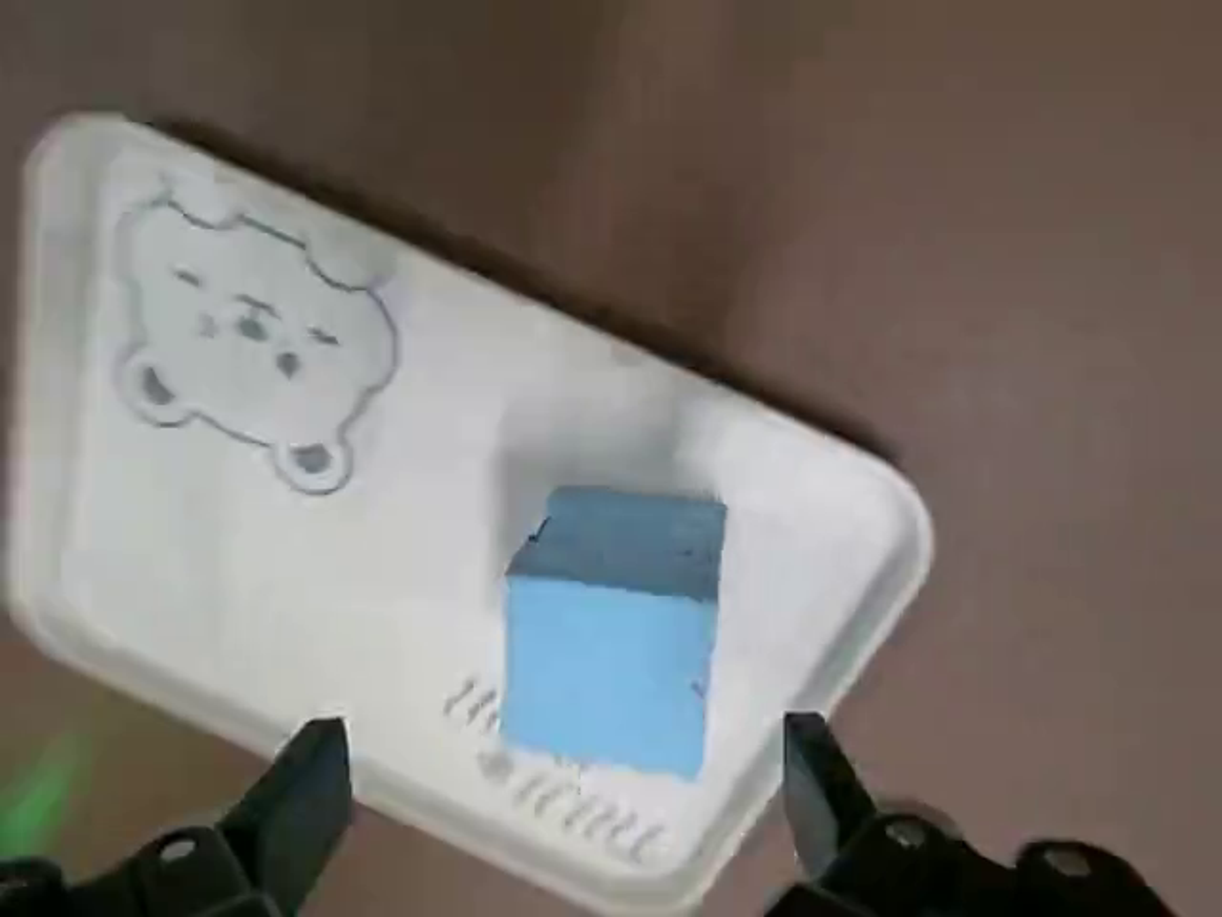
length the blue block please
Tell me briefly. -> 8.8 centimetres.
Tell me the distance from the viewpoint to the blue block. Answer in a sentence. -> The blue block sits about 21.0 centimetres away.
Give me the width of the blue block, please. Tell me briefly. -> 5.9 centimetres or so.
